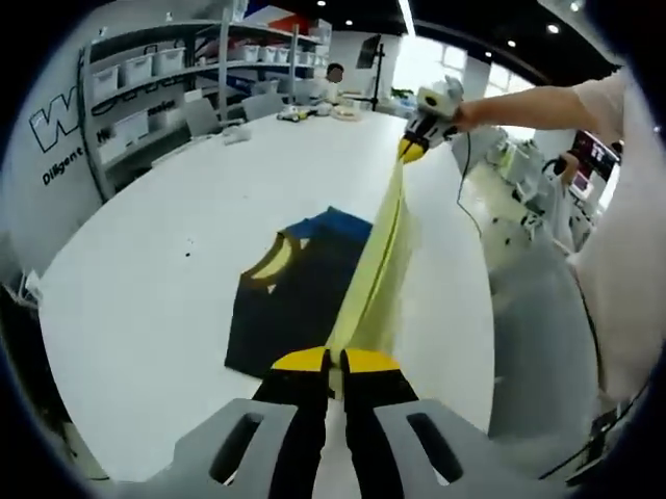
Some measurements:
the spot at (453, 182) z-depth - 28.7 inches.
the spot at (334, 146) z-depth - 32.6 inches.
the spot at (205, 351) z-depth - 9.5 inches.
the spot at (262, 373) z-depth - 9.2 inches.
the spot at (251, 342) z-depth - 10.3 inches.
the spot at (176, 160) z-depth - 26.6 inches.
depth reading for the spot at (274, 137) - 33.9 inches.
